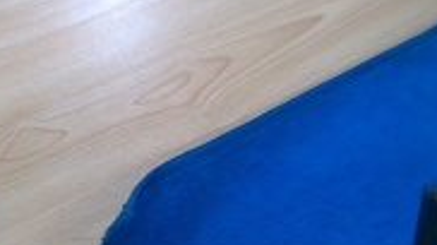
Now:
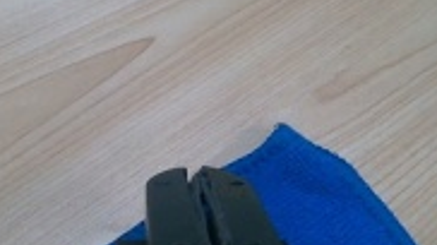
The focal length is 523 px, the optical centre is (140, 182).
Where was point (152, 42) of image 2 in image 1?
[321, 17]
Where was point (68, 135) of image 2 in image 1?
[283, 62]
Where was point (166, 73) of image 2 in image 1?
[334, 33]
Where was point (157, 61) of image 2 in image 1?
[327, 27]
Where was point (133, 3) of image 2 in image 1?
out of view
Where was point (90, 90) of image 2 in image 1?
[290, 40]
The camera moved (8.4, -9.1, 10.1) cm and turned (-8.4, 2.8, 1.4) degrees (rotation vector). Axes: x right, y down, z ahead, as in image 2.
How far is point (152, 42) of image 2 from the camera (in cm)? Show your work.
Match in image 1: (321, 17)
Lens distortion: small
Corrected for the turn = (321, 17) rotated by (8.4, -2.8, -1.4) degrees = (298, -73)
Shift in x = 298 − 152 = 146 px
Pixels from centre = 298 − 140 = 158 px
Depth = (focal length × move right − pixels from centre × move ahead) / shift = (523 × 8.4 − 158 × 10.1) / 146 = (4393.2 − 1595.8) / 146 = 2797.4 / 146 = 19.2 cm
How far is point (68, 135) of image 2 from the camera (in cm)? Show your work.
Match in image 1: (283, 62)
Lens distortion: small
Corrected for the turn = (283, 62) rotated by (8.4, -2.8, -1.4) degrees = (258, -23)
Shift in x = 258 − 68 = 190 px
Pixels from centre = 258 − 140 = 118 px
Depth = (focal length × move right − pixels from centre × move ahead) / shift = (523 × 8.4 − 118 × 10.1) / 190 = (4393.2 − 1191.8) / 190 = 3201.4 / 190 = 16.8 cm
